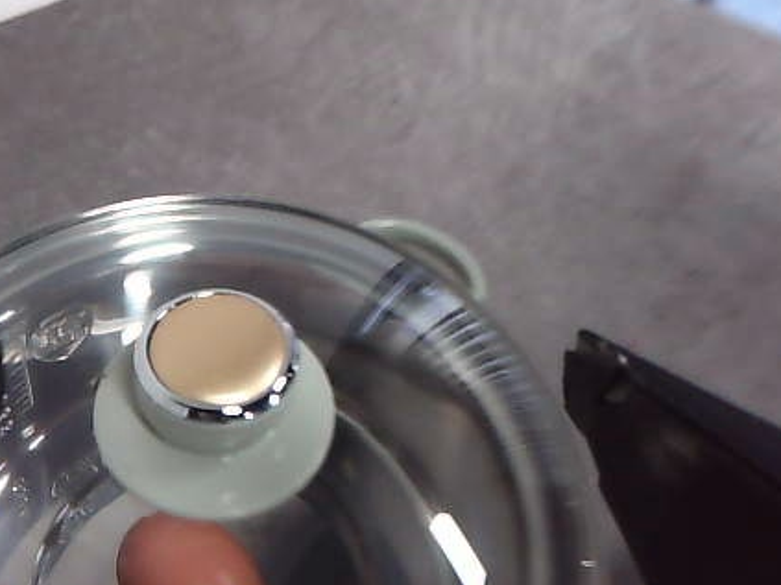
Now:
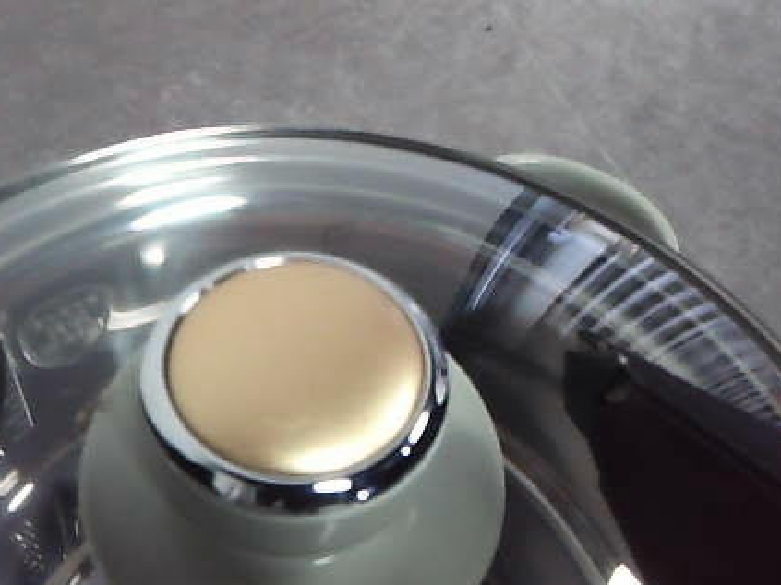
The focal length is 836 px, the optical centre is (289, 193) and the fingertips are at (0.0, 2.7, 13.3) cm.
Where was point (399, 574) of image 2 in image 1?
[267, 469]
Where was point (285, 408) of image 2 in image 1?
[210, 372]
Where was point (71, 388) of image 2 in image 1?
[64, 375]
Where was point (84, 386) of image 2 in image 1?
[78, 369]
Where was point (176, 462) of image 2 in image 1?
[151, 398]
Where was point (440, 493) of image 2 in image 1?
[291, 423]
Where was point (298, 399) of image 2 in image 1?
[217, 368]
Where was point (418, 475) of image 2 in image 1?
[278, 409]
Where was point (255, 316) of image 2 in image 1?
[198, 324]
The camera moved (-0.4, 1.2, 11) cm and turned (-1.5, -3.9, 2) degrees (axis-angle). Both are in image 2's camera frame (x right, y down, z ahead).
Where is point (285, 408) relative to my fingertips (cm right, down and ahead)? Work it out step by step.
In image 1: (210, 372)
Lens distortion: small
Corrected for the turn = (210, 372) rotated by (1.5, 3.9, -2) degrees = (273, 350)
Disparity in y = 350 - 408 = -58 px
Pixels from centre = 350 - 193 = 157 px
Depth = (focal length × move down - pixels from centre × move ahead) / disparity = (836 × 1.2 - 157 × 11) / (-58) = (1003.2 - 1727) / (-58) = -723.8 / (-58) = 12.5 cm
Right of the camera = (x - centre x) × depth / focal length = (285 - 289) × 12.5 / 836 = -0.1 cm
Down from the camera = (y - centre y) × depth / focal length = (408 - 193) × 12.5 / 836 = 3.2 cm
From the fingertips = (right, down, depth) - fingertips = (-0.1, 3.2, 12.5) - (0.0, 2.7, 13.3) = (-0.1, 0.5, -0.8) cm
Between the fingers? yes
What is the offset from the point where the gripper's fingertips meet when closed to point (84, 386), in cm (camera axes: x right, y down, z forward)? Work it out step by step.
In image 1: (78, 369)
Lens distortion: small
Corrected for the turn = (78, 369) rotated by (1.5, 3.9, -2) degrees = (144, 350)
Disparity in x = 144 - 84 = 60 px
Pixels from centre = 144 - 289 = -145 px
Depth = (focal length × move right - pixels from centre × move ahead) / disparity = (836 × (-0.4) - (-145) × 11) / 60 = (-334.4 - (-1595)) / 60 = 1260.6 / 60 = 21.0 cm
Right of the camera = (x - centre x) × depth / focal length = (84 - 289) × 21.0 / 836 = -5.1 cm
Down from the camera = (y - centre y) × depth / focal length = (386 - 193) × 21.0 / 836 = 4.8 cm
From the fingertips = (right, down, depth) - fingertips = (-5.1, 4.8, 21.0) - (0.0, 2.7, 13.3) = (-5.1, 2.1, 7.7) cm
Between the fingers? no
